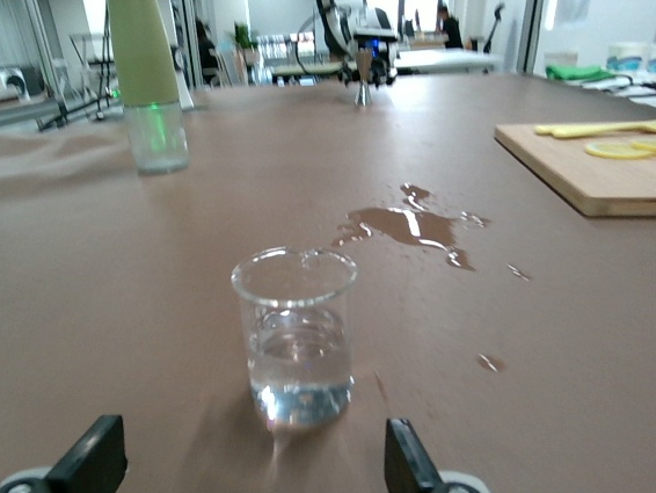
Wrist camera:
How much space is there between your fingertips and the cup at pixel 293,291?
Around 8.0 centimeters.
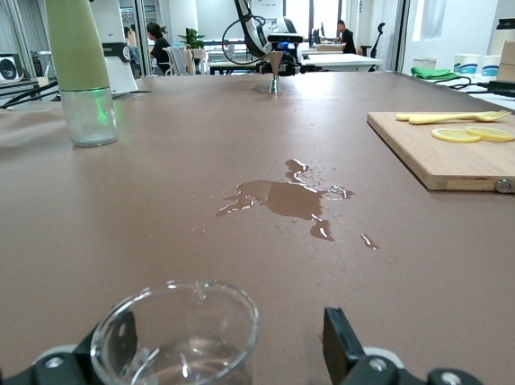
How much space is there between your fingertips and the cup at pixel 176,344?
Around 3.2 centimeters.
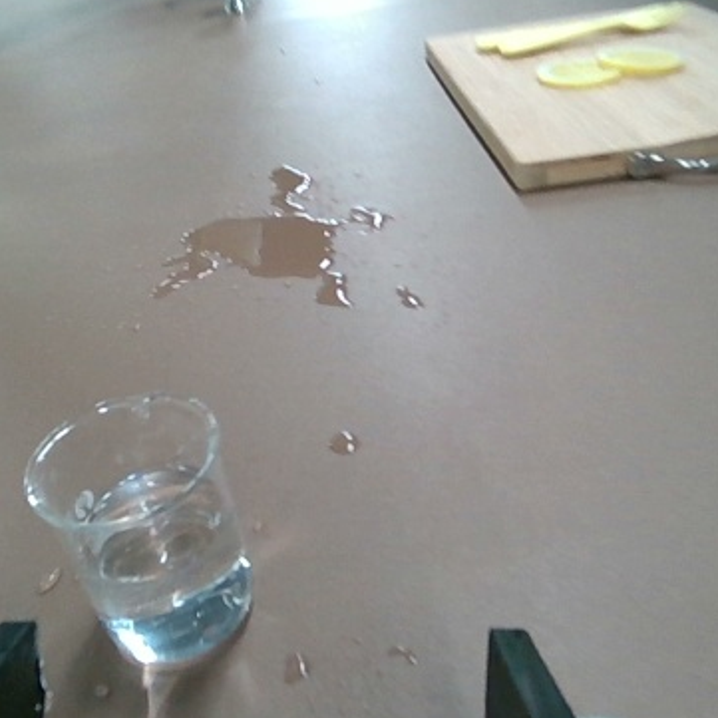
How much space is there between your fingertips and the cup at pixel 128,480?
Around 9.9 centimeters.
